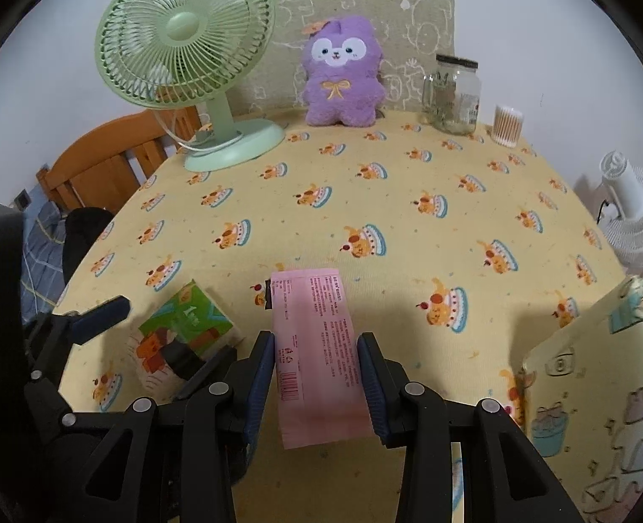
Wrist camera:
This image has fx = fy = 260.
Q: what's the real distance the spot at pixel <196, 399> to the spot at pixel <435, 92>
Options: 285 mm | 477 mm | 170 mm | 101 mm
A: 477 mm
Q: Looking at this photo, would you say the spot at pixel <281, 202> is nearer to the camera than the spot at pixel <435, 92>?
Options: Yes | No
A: Yes
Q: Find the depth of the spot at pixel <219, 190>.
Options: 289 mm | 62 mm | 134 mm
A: 289 mm
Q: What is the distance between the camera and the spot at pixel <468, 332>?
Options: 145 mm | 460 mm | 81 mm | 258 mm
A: 145 mm
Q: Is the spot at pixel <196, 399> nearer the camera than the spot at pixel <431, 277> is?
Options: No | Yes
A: Yes
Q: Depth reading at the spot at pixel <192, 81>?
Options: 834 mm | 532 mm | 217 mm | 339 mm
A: 217 mm
